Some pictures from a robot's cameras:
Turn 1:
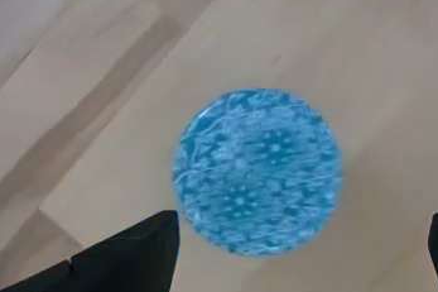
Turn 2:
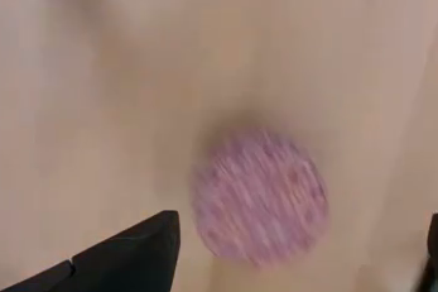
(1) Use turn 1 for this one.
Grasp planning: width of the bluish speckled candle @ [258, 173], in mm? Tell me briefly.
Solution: Looks like 62 millimeters.
